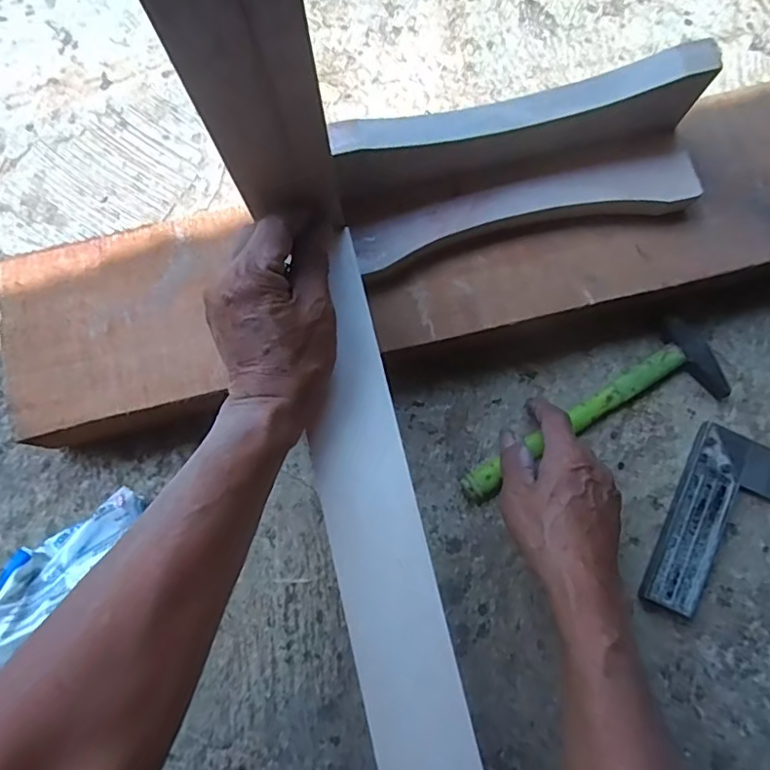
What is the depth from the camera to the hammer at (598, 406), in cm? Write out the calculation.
Edge pixels: (460, 481), (722, 368)
Physical size parallel to the image plane ~ 23.9 cm
Size in pixels = sqrt((722 - 460)**2 + (481 - 368)**2) = 285 px
Focal length ~ 550 px
Distance from the camera = focal length * physical size / size in pixels = 550 * 23.9 / 285 = 46.1 cm
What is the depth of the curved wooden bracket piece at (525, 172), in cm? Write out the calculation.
Edge pixels: (331, 153), (722, 64)
Physical size parallel to the image plane ~ 28.8 cm
Size in pixels = sqrt((722 - 331)**2 + (153 - 64)**2) = 401 px
Distance from the camera = focal length * physical size / size in pixels = 550 * 28.8 / 401 = 39.5 cm
